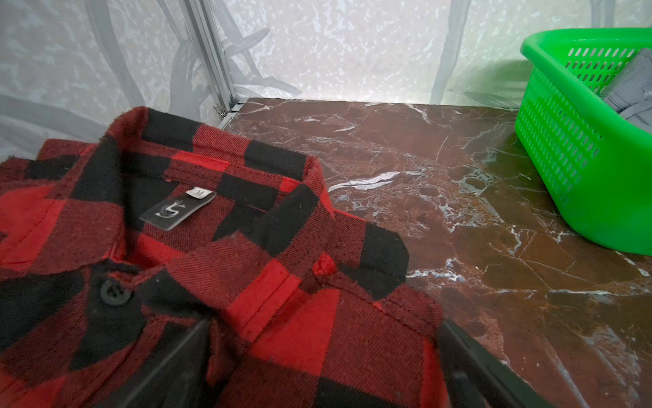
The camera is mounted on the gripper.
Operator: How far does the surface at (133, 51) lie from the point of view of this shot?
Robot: The depth of the surface at (133, 51) is 28.6 cm.
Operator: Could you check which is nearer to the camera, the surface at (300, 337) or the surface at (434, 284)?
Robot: Looking at the surface at (300, 337) and the surface at (434, 284), what sits nearer the lens is the surface at (300, 337).
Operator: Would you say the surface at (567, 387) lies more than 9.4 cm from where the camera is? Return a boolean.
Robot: true
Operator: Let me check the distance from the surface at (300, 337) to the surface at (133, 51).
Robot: A string stretched from the surface at (300, 337) to the surface at (133, 51) would measure 37.6 cm.
